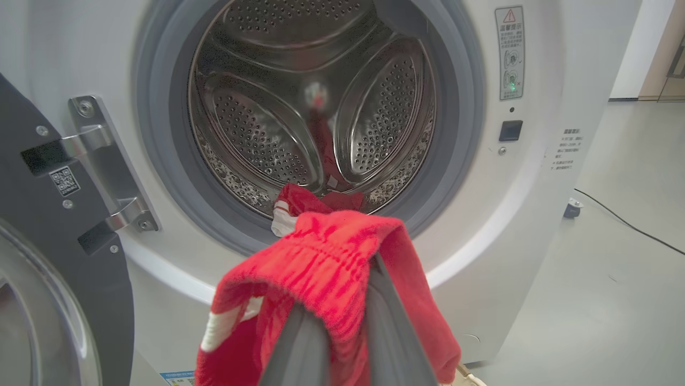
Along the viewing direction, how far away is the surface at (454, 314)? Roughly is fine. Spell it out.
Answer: forty centimetres
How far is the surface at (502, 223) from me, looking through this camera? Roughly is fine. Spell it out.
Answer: thirty centimetres
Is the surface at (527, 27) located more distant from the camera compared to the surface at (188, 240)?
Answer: no
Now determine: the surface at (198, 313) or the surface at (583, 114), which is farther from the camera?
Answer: the surface at (198, 313)
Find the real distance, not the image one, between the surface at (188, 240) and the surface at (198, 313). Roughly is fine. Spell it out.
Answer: twelve centimetres
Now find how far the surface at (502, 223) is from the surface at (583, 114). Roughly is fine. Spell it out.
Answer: thirteen centimetres
